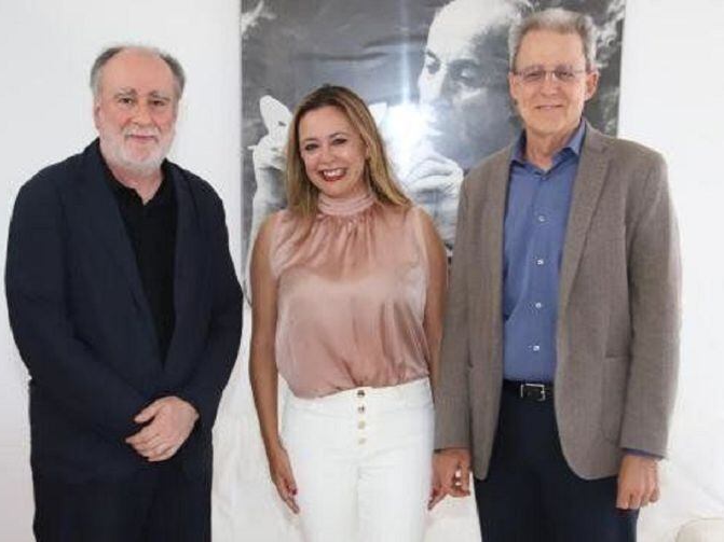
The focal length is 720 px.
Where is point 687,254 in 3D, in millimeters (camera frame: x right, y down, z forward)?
(1147, -57, 2647)

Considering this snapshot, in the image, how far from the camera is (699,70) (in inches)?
100

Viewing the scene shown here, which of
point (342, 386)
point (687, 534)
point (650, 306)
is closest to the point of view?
point (650, 306)

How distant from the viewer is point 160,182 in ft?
5.67

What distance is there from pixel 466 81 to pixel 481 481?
144cm

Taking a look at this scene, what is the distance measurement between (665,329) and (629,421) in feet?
0.65

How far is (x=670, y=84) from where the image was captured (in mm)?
2556

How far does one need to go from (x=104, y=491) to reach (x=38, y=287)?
1.60 ft

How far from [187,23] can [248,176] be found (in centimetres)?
58

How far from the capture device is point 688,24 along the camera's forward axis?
2.53 metres

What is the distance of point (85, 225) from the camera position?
5.15 ft

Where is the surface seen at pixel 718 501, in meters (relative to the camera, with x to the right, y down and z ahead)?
(1.11, 0.72, 2.35)

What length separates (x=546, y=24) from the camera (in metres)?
1.53

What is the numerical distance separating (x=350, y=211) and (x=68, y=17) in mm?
1424

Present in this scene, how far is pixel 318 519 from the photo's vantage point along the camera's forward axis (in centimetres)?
173

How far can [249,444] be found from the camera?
8.02 ft

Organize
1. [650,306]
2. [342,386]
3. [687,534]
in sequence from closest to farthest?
[650,306], [342,386], [687,534]

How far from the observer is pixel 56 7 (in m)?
2.47

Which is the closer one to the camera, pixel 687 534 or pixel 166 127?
pixel 166 127

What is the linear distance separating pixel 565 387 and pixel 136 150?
1.07m

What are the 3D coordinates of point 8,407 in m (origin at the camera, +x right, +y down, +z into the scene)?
(-1.33, 0.52, 2.64)

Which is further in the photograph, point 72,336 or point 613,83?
point 613,83

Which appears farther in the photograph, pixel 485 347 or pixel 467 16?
pixel 467 16
